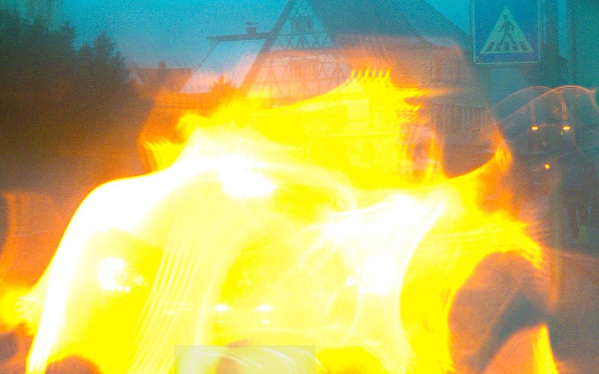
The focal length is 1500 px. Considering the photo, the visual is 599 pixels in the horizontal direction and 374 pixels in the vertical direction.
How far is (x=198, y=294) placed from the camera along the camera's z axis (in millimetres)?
7237

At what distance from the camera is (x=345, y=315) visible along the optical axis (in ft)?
23.9

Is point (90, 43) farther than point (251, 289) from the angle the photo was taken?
Yes

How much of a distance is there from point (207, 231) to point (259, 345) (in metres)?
0.61

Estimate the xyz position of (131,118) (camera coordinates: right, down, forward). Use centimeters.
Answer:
(-402, -164, 3580)

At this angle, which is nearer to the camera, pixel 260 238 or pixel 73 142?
pixel 260 238

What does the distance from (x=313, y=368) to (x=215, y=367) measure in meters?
0.46

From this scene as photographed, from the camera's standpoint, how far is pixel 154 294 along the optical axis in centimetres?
727

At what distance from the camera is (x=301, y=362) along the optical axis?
7.15 metres

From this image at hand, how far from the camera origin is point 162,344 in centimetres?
723

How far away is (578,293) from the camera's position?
53.0 ft

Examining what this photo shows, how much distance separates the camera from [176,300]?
7248 millimetres

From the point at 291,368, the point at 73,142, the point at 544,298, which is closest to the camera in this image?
the point at 291,368

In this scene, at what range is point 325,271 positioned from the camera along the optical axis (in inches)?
289

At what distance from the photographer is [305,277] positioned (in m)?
7.28

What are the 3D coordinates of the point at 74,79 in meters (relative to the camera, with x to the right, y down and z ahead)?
(-5.18, -2.45, 34.32)

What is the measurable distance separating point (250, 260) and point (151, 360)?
2.24ft

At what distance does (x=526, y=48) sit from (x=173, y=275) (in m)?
10.4

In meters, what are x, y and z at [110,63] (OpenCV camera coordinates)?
(-4.55, -2.97, 35.90)

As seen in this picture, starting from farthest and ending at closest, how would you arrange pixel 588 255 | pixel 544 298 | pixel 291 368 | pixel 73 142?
pixel 73 142 > pixel 588 255 > pixel 544 298 > pixel 291 368

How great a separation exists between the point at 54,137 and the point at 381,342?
27.0 m

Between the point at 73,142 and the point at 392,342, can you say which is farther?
the point at 73,142

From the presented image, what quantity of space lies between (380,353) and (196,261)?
3.25ft
